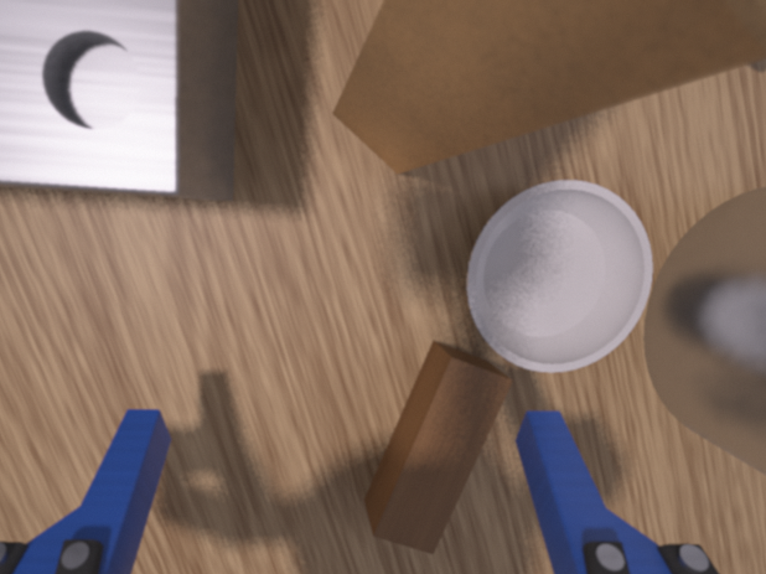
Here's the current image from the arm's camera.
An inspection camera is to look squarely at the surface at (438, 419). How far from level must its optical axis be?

about 90°

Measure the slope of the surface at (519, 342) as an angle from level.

about 53°

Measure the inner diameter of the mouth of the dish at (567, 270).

about 0.05 meters

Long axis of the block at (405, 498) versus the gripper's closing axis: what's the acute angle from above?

about 68°

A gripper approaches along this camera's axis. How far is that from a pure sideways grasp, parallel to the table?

about 76°

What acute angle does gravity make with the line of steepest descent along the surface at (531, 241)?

about 90°

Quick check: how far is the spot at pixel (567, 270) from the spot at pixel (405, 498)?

about 0.09 meters

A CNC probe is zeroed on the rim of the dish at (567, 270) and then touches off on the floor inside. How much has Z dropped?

about 0.01 meters

